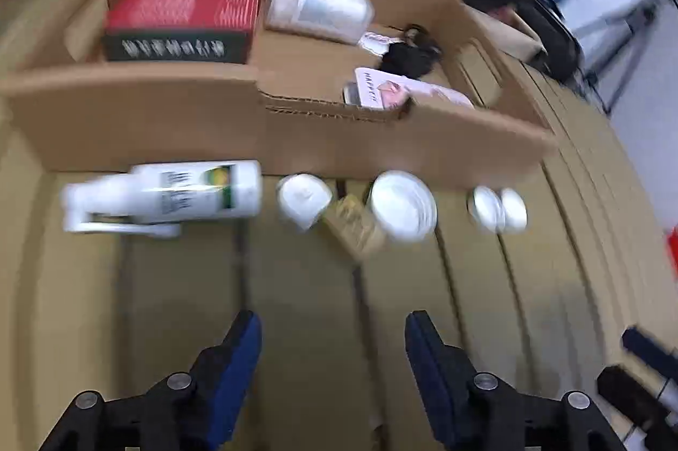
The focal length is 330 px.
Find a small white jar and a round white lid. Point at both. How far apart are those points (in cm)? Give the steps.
Small white jar: pixel (305, 202), depth: about 16.7 cm
Round white lid: pixel (403, 210), depth: about 17.4 cm
Offset across the image: about 5.1 cm
Depth offset = 17.4 - 16.7 = 0.7 cm
Straight-line distance = sqrt(offset across the image^2 + depth offset^2) = sqrt(5.1^2 + 0.7^2) = 5.1 cm
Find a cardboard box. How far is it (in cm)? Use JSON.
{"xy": [206, 121], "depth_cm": 12.7}
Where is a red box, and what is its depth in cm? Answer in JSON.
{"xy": [184, 6], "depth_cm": 16.8}
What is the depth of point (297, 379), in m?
0.14
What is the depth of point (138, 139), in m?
0.13
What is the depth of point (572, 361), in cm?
19.2
